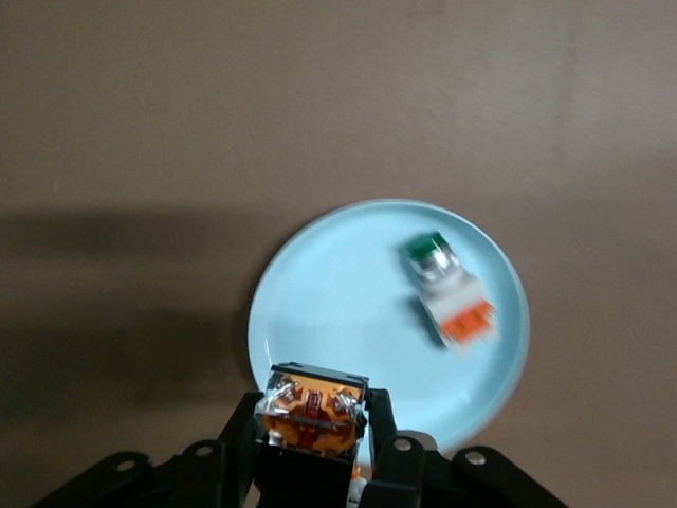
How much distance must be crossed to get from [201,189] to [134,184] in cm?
4.0

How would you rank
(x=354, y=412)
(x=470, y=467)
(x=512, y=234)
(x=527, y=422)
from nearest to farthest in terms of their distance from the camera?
(x=470, y=467) → (x=354, y=412) → (x=512, y=234) → (x=527, y=422)

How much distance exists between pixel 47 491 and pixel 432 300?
30.7 cm

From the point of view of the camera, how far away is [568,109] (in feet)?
0.841

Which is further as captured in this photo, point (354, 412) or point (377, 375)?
point (377, 375)

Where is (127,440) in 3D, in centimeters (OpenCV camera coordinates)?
(-15.3, 13.0, 28.9)

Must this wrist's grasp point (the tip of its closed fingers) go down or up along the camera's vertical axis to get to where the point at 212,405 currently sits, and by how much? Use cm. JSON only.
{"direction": "down", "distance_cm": 4.2}

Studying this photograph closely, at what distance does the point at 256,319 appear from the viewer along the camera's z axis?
0.267 m

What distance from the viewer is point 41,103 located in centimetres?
23.4

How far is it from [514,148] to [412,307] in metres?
0.122

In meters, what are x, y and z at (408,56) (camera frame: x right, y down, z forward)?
(0.039, -0.120, 0.242)

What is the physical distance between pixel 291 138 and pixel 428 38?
10.0cm

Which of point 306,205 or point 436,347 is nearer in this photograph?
point 306,205

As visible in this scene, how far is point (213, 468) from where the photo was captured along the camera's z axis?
107mm

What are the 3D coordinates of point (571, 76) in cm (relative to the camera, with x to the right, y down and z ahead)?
(14.2, -11.2, 25.2)

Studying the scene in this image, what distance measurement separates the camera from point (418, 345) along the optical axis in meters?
0.283

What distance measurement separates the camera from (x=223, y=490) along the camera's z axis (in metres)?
0.096

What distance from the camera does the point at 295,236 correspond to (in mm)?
255

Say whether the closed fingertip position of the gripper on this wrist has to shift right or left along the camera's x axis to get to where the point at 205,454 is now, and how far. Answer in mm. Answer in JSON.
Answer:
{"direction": "left", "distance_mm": 28}

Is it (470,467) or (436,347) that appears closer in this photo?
(470,467)

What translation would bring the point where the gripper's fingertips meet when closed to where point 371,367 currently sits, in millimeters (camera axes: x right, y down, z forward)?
(31, 14, 121)

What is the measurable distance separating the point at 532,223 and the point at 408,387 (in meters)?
0.141

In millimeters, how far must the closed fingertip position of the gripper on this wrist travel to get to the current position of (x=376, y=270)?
123

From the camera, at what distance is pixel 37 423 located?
0.922 ft

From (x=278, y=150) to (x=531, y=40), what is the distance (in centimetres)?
16.6

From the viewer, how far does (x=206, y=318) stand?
27.2cm

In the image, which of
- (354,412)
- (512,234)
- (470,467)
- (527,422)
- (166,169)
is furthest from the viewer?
(527,422)
